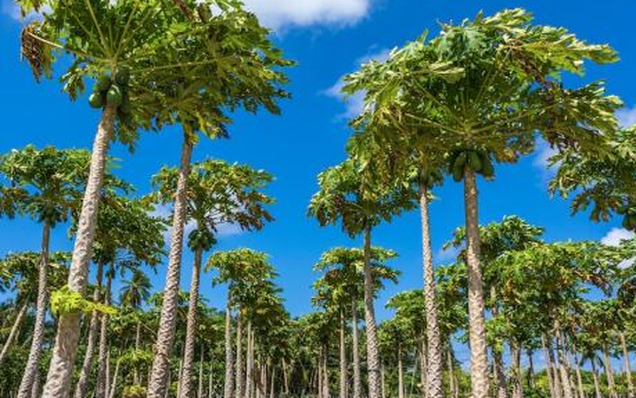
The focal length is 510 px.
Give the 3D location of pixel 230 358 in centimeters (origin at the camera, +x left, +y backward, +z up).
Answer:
(469, -2671, -854)

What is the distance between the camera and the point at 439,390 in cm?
1530

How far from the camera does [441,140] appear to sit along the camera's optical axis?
12.3 metres

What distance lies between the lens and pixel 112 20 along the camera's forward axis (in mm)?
9537

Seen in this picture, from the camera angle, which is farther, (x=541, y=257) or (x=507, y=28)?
(x=541, y=257)

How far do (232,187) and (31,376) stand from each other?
410 inches

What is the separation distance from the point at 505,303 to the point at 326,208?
9.68 m

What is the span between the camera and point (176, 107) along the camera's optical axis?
11.5 m

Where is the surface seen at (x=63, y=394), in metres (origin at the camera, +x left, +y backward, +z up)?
(4.18, -8.00, -3.21)

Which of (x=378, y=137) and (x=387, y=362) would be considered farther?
(x=387, y=362)

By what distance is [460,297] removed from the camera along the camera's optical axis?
26.1m

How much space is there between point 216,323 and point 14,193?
851 inches

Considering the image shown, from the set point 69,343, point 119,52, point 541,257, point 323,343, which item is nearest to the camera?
point 69,343

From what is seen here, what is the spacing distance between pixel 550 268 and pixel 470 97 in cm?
1077

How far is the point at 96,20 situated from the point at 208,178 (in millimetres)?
9804

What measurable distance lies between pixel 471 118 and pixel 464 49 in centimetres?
173

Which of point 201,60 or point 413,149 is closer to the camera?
point 201,60

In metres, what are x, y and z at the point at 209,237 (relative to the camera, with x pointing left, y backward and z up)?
(4.18, -19.33, -1.50)

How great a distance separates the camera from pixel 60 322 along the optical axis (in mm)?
8181

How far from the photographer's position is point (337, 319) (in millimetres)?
36607

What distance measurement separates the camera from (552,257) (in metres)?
18.4

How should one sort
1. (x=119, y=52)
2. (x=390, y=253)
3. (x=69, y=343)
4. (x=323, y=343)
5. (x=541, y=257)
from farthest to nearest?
(x=323, y=343) → (x=390, y=253) → (x=541, y=257) → (x=119, y=52) → (x=69, y=343)

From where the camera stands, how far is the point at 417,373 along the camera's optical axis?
73974 millimetres
